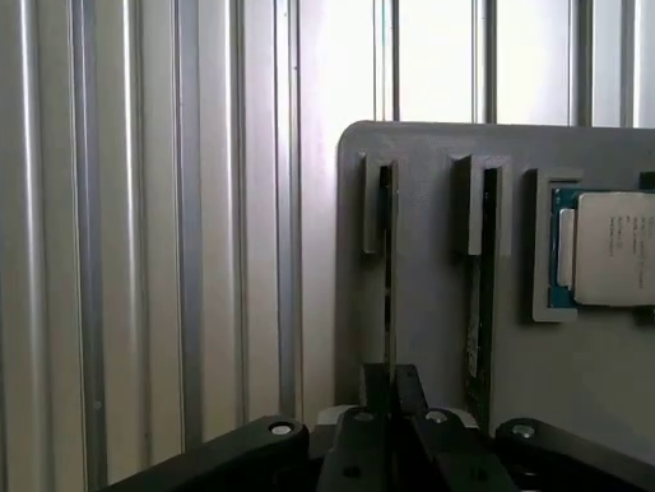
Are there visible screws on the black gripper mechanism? Yes, there are.
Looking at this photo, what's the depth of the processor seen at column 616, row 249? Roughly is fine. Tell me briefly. Depth: 179 millimetres.
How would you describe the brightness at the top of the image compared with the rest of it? Brighter, with overexposed areas
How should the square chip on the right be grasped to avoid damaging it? Gently, by its edges
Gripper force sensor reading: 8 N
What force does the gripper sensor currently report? The gripper force sensor reports 8 N.
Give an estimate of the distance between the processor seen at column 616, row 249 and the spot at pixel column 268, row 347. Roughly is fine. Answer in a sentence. I'd say 138 millimetres.
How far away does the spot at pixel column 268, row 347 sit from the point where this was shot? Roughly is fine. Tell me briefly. Close to 204 millimetres.
